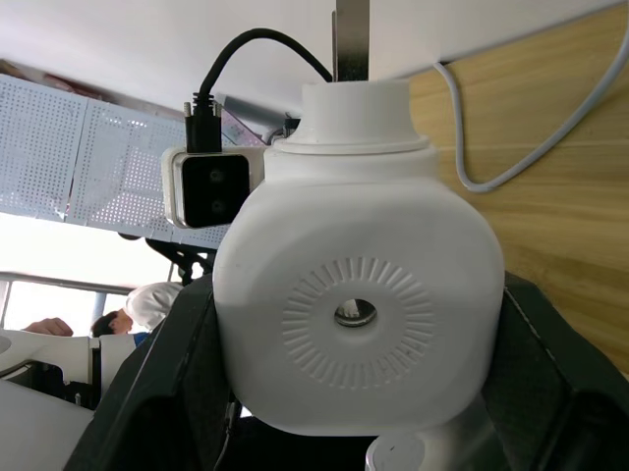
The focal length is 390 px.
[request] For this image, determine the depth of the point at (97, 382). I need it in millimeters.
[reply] It's about 289 millimeters away.
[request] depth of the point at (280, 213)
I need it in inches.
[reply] 2.7 inches or so.
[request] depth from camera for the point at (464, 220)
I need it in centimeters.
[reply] That's 7.0 centimeters.
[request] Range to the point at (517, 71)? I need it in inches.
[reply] The depth is 13.9 inches.
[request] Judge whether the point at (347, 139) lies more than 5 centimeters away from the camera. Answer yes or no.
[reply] Yes.
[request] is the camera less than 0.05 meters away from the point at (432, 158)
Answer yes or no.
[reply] No.
